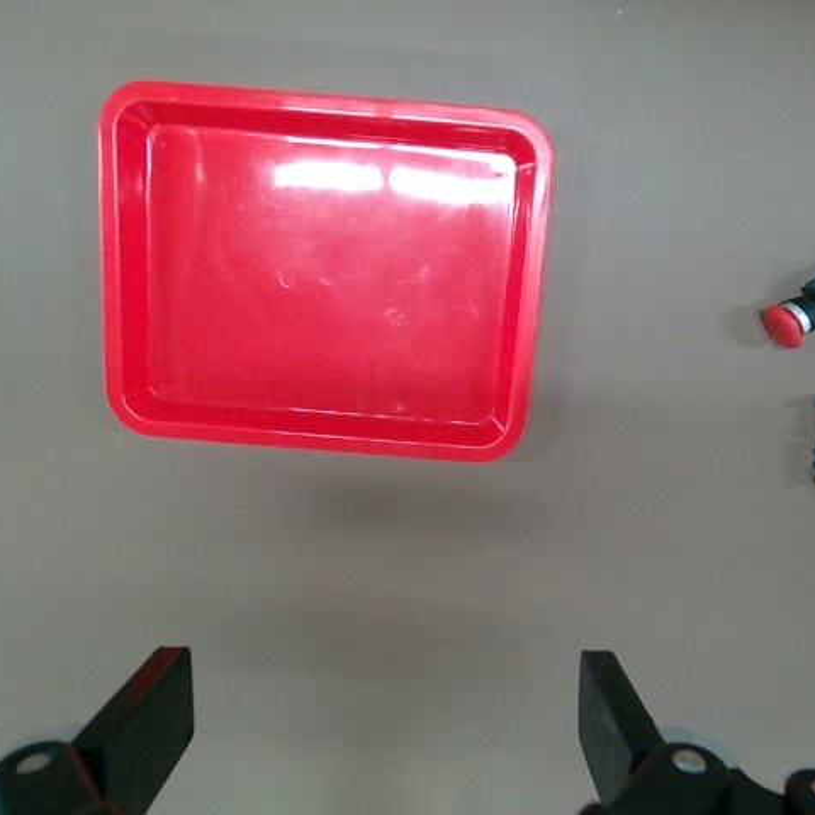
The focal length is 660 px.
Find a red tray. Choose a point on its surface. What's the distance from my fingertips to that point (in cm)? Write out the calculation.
Where the fingertips would meet: pixel (388, 663), depth ≈ 16.4 cm
Red tray: pixel (325, 258), depth ≈ 51.7 cm
Ahead = object depth - fingertip depth = 51.7 - 16.4 = 35.3 cm
Right of the fingertips ≈ -7.2 cm
Down from the fingertips ≈ -18.5 cm
Distance = √(ahead² + right² + down²) = √(35.3² + (-7.2)² + (-18.5)²) = 40.5 cm
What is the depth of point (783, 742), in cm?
61.3
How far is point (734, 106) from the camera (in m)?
0.49
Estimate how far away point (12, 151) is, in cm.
50.1
